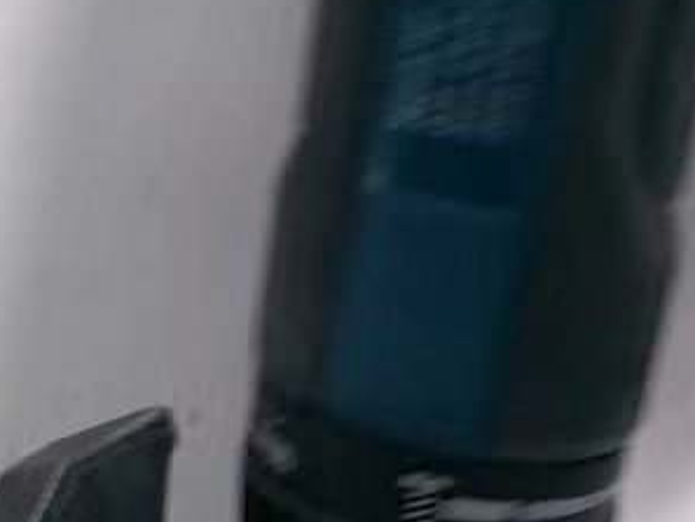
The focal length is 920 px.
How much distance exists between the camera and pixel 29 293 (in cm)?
12.5

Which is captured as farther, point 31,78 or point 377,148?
point 31,78

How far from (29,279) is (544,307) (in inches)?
3.00

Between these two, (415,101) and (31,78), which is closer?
(415,101)

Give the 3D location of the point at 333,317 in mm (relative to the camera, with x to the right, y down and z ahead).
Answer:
(-1, 5, 81)

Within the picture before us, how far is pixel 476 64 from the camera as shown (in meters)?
0.073

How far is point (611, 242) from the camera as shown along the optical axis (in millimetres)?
78

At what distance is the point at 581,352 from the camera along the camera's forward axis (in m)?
0.078

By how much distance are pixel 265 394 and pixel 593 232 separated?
34 mm

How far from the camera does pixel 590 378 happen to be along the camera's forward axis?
0.261ft

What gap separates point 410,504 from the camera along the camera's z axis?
79mm

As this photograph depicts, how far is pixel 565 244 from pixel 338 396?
0.078 feet

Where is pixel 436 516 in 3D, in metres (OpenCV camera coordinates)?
(0.008, 0.023, 0.079)

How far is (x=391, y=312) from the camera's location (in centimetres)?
7.8

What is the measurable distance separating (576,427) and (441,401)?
0.042ft

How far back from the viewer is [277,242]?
0.291 feet

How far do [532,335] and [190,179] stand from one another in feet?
0.182

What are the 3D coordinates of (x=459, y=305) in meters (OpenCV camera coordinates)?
(0.010, 0.004, 0.077)

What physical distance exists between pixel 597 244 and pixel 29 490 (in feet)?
0.176

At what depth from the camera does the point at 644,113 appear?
0.264ft

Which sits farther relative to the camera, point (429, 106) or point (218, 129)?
point (218, 129)
